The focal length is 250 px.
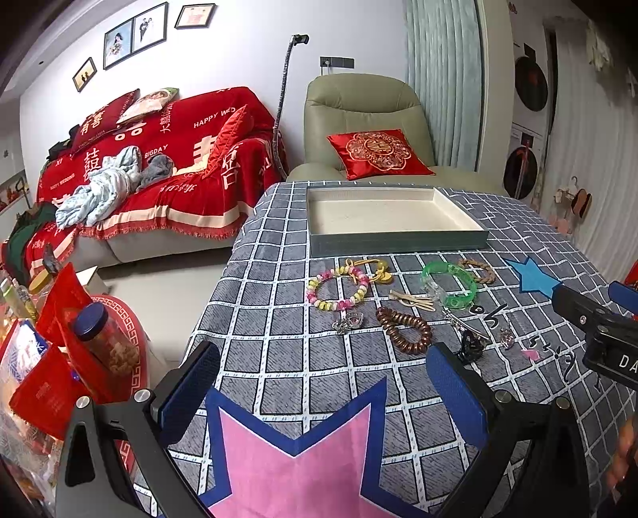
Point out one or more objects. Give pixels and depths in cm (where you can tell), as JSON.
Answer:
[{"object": "empty grey tray", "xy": [319, 238], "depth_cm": 31.7}, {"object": "braided brown bracelet", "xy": [477, 271]}, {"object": "green armchair", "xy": [359, 119], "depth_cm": 118.6}, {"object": "jar", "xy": [106, 339]}, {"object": "red-covered sofa", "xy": [171, 195], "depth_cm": 94.6}, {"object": "green bangle", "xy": [450, 284]}]

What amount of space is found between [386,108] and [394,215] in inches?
46.28

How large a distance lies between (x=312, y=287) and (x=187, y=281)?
44.33 inches

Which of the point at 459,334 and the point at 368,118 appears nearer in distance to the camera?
the point at 459,334

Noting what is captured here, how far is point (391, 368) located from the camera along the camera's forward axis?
0.651 feet

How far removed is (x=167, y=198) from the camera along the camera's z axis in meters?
0.939

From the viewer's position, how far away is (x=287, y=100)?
1.434 m

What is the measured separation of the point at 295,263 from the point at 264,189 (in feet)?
2.436

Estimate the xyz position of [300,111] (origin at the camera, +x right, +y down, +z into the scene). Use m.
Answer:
(-0.155, -1.158, 1.490)

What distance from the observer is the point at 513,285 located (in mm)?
274

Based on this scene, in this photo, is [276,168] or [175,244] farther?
[175,244]

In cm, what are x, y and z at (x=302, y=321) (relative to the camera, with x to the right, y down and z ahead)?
(-2.0, 5.0, 24.9)

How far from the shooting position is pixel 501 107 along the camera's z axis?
904 millimetres

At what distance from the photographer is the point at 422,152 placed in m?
1.256

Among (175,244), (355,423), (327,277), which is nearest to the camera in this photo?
(355,423)

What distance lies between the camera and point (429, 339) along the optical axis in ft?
0.686

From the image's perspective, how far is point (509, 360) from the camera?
18.3 centimetres

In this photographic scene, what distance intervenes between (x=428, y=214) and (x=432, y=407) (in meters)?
0.376
